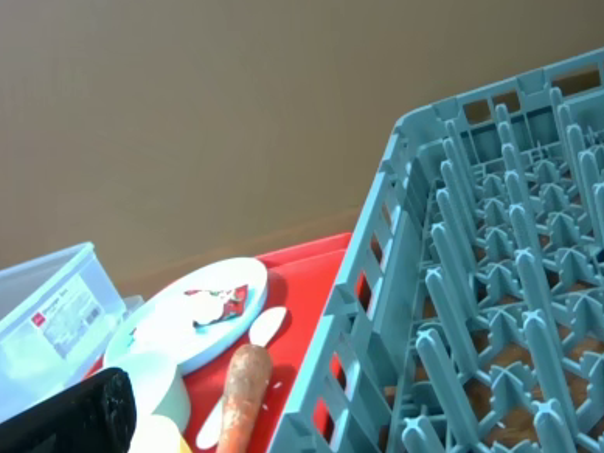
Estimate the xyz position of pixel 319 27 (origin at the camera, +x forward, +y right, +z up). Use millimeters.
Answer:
(555, 20, 222)

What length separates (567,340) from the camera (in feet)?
0.95

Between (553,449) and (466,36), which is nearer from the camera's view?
(553,449)

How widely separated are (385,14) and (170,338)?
402mm

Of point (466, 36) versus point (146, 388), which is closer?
point (146, 388)

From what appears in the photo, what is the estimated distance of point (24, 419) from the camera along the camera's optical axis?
0.254ft

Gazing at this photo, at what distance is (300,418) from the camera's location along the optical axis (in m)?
0.23

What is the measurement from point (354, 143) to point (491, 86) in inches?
6.92

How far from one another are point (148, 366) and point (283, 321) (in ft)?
0.40

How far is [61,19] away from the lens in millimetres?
630

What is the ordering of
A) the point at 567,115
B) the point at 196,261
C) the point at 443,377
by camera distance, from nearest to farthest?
1. the point at 443,377
2. the point at 567,115
3. the point at 196,261

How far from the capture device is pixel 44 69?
2.196 feet

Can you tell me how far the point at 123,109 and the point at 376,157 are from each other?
32.7 cm

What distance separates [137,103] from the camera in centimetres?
66.1

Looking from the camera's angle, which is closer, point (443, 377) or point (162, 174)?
point (443, 377)

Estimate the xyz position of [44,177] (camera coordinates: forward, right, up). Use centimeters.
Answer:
(75.7, -35.5, 6.9)

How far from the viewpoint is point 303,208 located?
679 mm

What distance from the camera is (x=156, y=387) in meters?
0.41

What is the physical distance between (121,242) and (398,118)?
45.2 cm

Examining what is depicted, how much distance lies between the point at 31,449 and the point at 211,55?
22.90 inches

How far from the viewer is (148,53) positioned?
62.3cm

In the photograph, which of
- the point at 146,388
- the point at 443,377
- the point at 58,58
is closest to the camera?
the point at 443,377

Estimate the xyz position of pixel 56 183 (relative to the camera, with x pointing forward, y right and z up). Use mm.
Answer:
(758, -339, 61)
